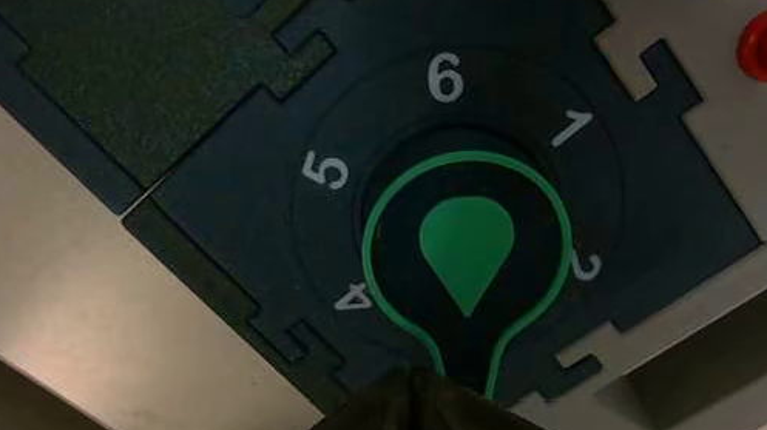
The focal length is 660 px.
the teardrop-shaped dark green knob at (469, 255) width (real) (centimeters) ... 4.1
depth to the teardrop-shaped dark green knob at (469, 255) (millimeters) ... 129
